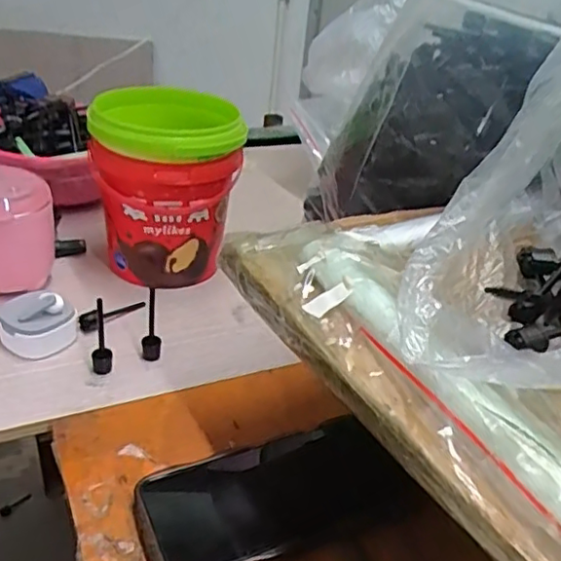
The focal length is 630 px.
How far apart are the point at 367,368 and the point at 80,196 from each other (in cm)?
49.7

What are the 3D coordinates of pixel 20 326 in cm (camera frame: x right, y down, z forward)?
(-19.6, 3.5, 47.4)

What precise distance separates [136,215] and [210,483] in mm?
254

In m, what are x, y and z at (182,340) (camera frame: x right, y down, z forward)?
(-0.082, 0.050, 0.527)

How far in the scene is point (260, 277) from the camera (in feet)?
1.15

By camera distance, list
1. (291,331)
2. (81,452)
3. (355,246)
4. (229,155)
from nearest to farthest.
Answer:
(291,331) < (355,246) < (81,452) < (229,155)

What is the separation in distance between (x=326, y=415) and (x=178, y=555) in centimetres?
14.0

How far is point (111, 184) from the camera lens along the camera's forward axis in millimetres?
531

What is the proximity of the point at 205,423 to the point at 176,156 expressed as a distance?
0.21m

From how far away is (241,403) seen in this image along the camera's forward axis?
0.45 meters

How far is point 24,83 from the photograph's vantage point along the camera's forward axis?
31.16 inches

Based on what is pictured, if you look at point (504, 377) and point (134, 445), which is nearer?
point (504, 377)

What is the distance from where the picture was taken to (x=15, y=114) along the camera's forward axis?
2.360 feet

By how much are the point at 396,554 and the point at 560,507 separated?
173 mm

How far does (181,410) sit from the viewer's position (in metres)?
0.45

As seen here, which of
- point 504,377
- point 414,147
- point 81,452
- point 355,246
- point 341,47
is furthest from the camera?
point 341,47

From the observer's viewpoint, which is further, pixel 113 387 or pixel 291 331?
pixel 113 387

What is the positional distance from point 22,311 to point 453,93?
1.235 ft

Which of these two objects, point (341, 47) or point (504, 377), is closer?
point (504, 377)

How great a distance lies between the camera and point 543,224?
38.2cm

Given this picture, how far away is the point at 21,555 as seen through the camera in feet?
3.66

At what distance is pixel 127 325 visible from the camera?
54.6 centimetres

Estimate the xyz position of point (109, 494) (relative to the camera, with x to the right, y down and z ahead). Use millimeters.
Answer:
(-103, 129, 379)
